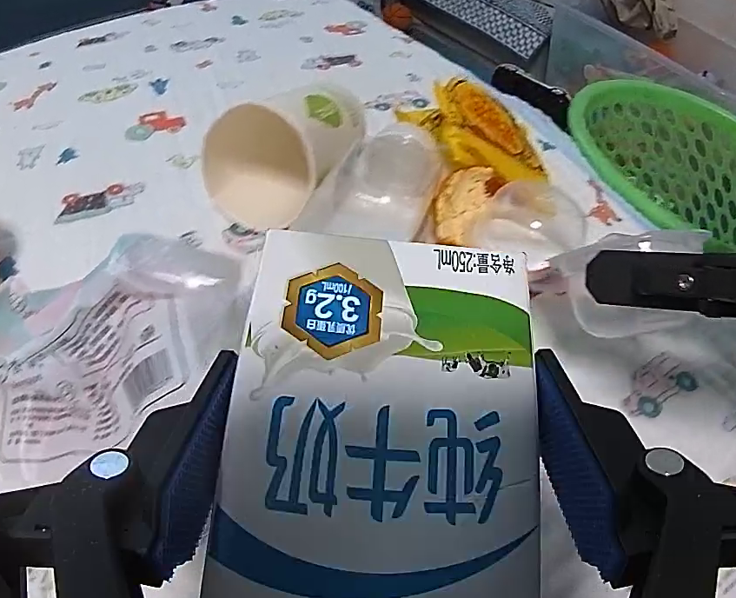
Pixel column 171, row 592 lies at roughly 162 millimetres from the camera.
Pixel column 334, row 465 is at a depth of 97 millimetres.
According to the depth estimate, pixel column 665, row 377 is 238 millimetres from the camera.
